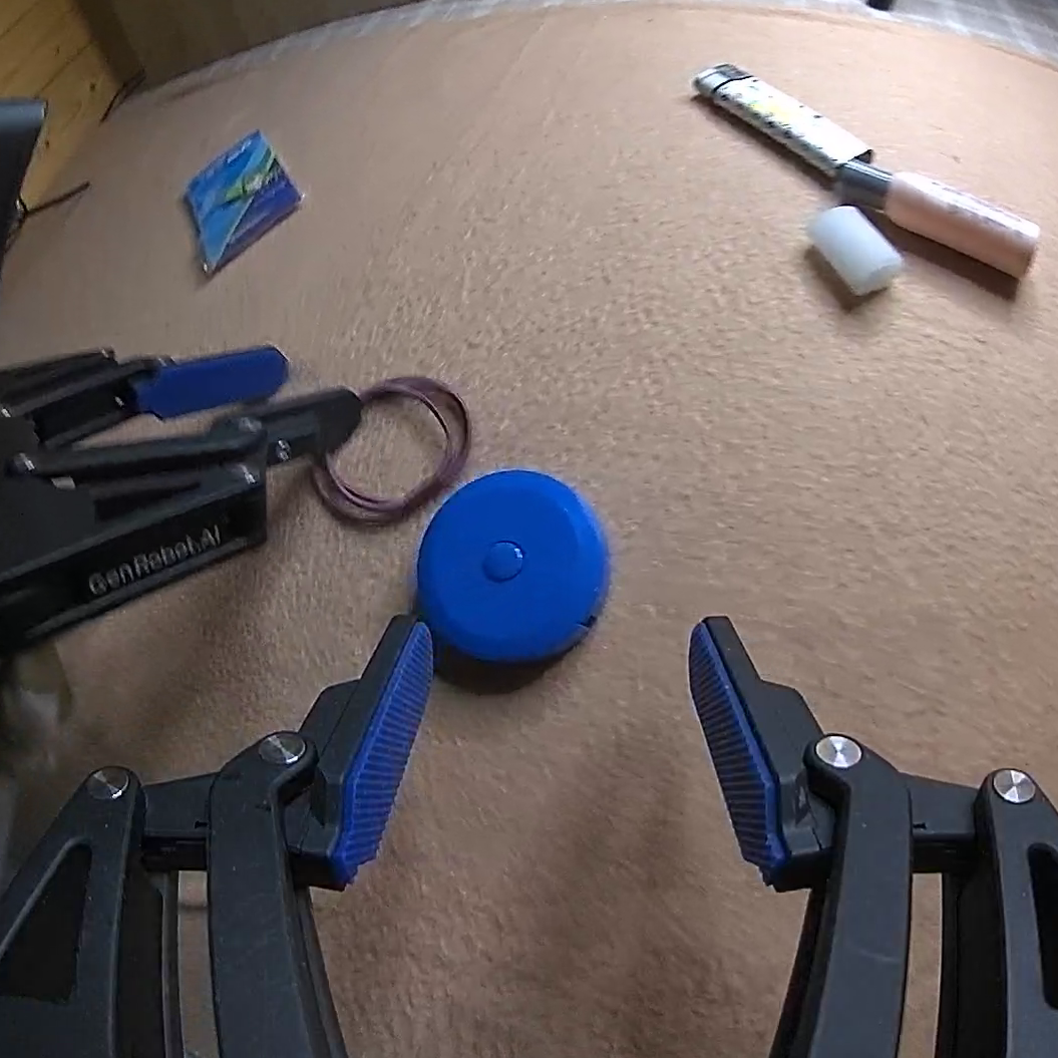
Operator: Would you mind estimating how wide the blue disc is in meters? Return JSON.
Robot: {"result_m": 0.049}
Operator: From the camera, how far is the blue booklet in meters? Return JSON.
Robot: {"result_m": 0.270}
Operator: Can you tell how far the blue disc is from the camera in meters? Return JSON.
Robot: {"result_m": 0.151}
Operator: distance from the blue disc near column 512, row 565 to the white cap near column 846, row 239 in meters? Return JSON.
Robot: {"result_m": 0.140}
